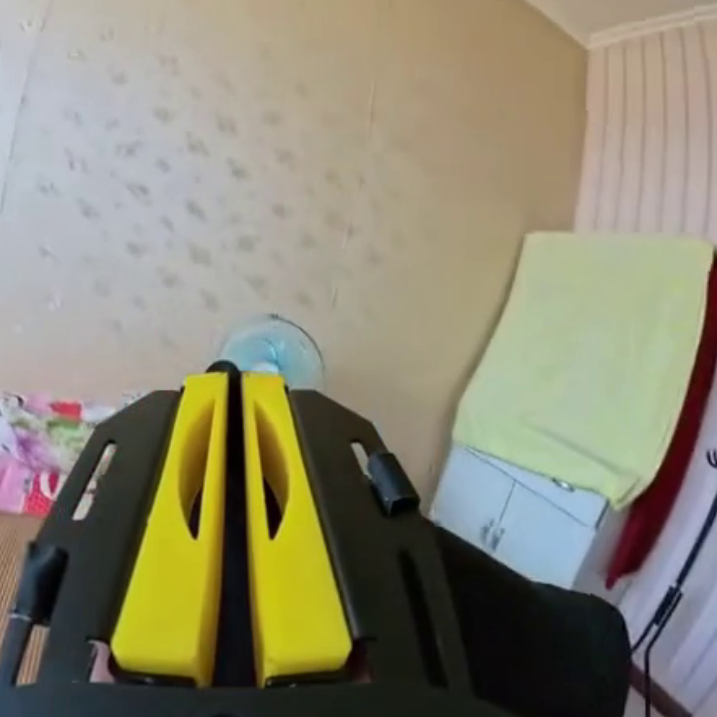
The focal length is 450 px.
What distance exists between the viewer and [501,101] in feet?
6.903

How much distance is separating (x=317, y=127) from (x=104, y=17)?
3.177ft

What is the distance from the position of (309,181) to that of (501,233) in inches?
39.82

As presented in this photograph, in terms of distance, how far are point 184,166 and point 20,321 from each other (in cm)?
85.4

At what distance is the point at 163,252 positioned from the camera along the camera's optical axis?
1551 millimetres

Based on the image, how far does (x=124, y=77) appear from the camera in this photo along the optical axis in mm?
1375

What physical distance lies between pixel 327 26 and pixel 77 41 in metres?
1.020

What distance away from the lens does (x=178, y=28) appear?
4.685 ft

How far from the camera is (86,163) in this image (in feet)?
4.490

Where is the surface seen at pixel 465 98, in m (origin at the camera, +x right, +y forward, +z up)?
(0.569, 2.003, 1.218)

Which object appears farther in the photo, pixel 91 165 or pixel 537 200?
pixel 537 200

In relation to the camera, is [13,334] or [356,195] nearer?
[13,334]

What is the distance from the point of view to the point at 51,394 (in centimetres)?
142.1

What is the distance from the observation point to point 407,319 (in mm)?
2036

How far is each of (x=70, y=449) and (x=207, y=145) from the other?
47.75 inches

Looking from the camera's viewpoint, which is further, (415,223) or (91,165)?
(415,223)

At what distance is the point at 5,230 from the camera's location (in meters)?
1.263

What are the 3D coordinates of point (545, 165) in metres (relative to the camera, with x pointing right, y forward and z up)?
(1.043, 2.293, 1.016)

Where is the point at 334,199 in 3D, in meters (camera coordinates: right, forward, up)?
(-0.079, 1.803, 0.646)

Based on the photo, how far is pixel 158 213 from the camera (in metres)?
1.519

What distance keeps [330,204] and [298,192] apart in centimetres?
14.2
